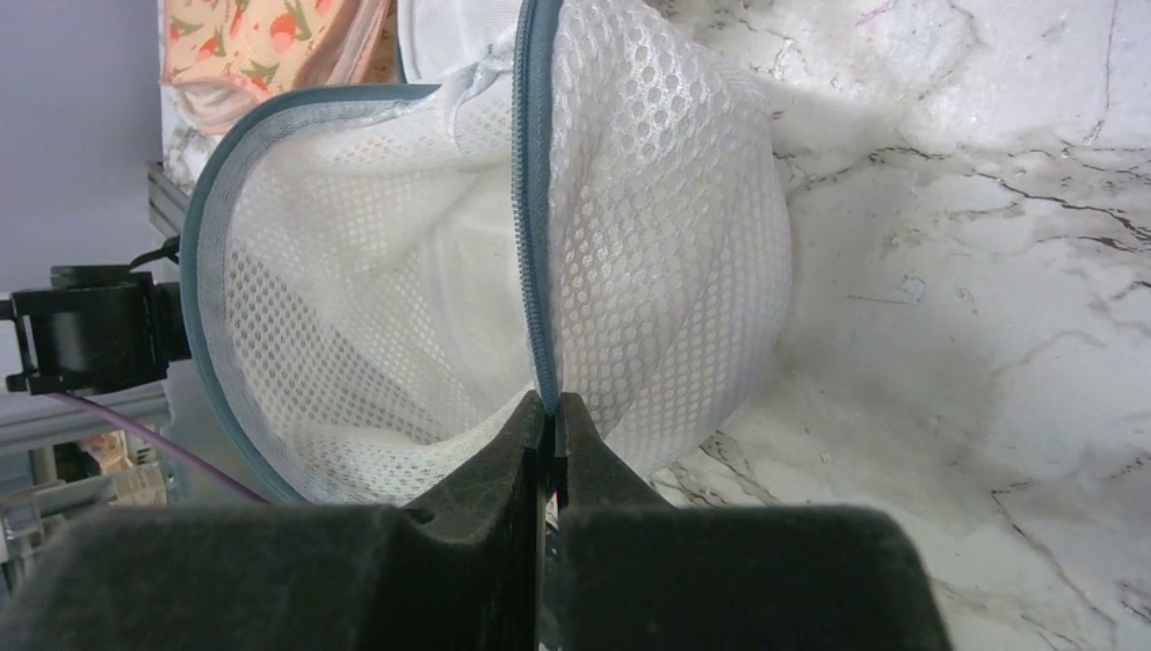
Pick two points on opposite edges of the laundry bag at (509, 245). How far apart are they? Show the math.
Actual size: about 18.2 cm
Endpoints: (182, 285), (784, 212)
Apparent size = sqrt((784 - 182)^2 + (285 - 212)^2) = 606 px
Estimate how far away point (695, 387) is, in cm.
16.6
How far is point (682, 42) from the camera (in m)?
0.14
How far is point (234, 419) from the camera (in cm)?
18.0
